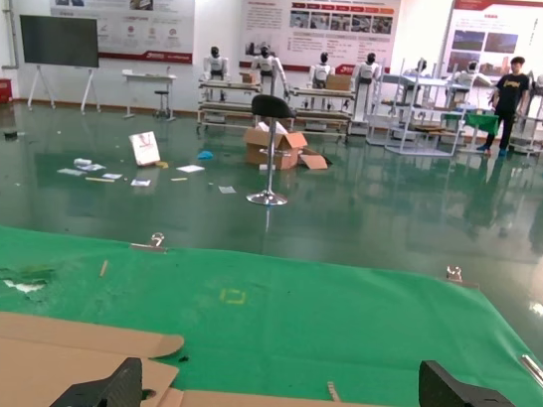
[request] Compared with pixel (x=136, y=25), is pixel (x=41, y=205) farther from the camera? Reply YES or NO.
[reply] NO
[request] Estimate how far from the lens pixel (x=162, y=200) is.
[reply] About 3.22m
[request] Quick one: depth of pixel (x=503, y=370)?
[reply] About 0.52m
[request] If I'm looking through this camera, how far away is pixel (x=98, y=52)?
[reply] About 5.87m
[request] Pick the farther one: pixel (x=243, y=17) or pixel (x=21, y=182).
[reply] Pixel (x=243, y=17)
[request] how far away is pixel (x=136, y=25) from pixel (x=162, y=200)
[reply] About 3.76m
